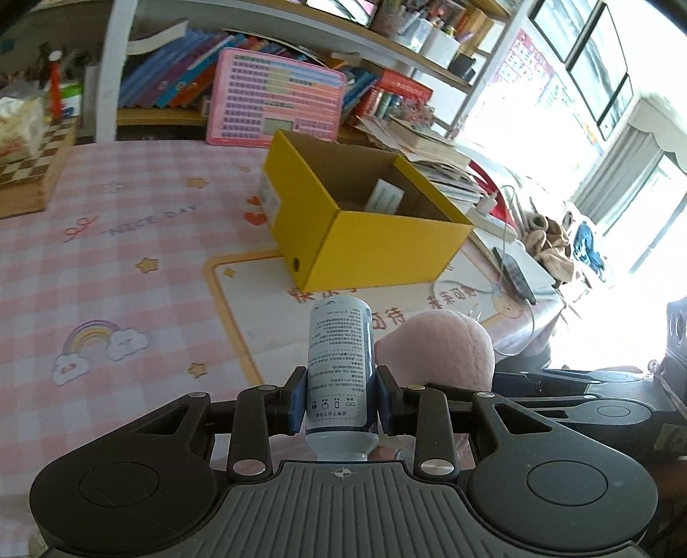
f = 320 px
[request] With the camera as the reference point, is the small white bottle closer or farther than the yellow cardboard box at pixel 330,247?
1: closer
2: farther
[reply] 1
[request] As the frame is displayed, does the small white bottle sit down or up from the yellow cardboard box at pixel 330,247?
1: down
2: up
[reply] 1
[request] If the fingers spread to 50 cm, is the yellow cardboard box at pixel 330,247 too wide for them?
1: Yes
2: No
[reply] 2
